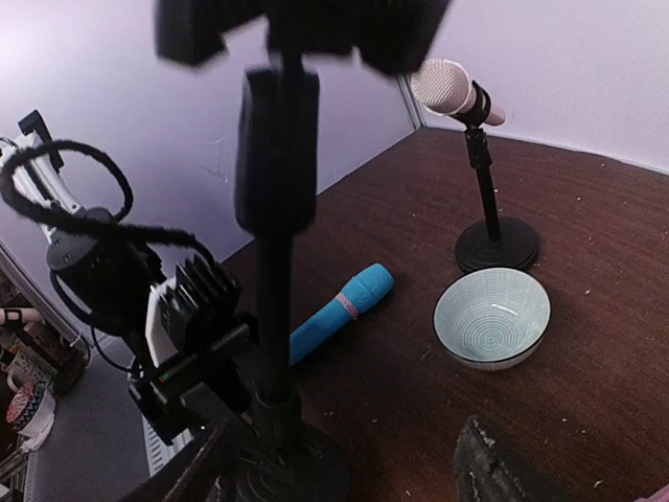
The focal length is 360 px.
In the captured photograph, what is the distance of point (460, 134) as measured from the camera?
73.9 cm

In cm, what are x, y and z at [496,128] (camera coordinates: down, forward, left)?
(-26.2, 69.3, -34.1)

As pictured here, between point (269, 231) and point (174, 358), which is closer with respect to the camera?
point (269, 231)

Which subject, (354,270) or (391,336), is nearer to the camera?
(391,336)

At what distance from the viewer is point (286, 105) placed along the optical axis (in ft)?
0.256

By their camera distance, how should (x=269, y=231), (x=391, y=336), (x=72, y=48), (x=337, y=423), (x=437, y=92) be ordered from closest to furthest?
(x=269, y=231)
(x=437, y=92)
(x=337, y=423)
(x=391, y=336)
(x=72, y=48)

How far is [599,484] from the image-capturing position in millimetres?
181

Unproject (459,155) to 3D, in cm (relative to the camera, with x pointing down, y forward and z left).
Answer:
(-18.6, 66.6, -23.9)

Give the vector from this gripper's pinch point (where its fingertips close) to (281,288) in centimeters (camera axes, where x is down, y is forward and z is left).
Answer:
(-4.2, 1.9, 2.0)

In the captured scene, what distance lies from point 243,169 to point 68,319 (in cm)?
81.9

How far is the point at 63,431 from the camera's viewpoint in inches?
18.74

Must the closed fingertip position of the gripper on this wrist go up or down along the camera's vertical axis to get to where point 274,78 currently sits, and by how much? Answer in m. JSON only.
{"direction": "up", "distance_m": 0.093}

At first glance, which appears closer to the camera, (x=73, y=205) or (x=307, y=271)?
(x=73, y=205)

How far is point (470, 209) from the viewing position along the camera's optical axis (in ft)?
1.700

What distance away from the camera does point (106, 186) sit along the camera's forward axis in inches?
23.99

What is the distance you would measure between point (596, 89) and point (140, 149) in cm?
84.7

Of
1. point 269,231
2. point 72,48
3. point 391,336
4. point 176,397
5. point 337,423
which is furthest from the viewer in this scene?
point 72,48

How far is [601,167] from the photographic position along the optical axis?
45.6 cm

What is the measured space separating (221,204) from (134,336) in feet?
1.829

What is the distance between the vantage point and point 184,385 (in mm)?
183

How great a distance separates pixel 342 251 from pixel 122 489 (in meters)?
0.496

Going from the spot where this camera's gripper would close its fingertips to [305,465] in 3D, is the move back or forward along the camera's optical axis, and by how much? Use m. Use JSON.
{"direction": "forward", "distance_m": 0.085}

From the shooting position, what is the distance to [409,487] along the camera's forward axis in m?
0.255

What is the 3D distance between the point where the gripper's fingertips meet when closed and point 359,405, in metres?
0.275

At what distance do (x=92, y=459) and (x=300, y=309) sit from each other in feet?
1.416

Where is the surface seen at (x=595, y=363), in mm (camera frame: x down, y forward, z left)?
(108, 260, -239)

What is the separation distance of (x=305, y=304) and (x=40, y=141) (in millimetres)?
425
